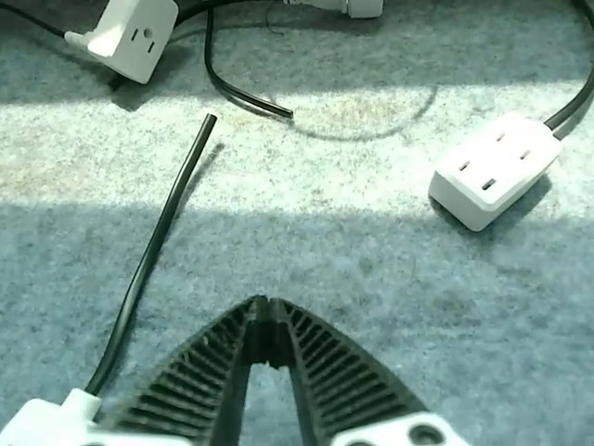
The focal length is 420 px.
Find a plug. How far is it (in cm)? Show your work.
Position in the image: (479, 178)
Edges: (447, 208), (541, 123)
Apparent size = sqrt((541 - 447)^2 + (208 - 123)^2) = 127 px
Real size: about 5.4 cm
Distance = focal length * real size / apparent size = 420 * 5.4 / 127 = 17.9 cm
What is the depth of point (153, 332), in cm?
16.9
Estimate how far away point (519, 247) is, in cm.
17.0
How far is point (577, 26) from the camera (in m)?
0.23
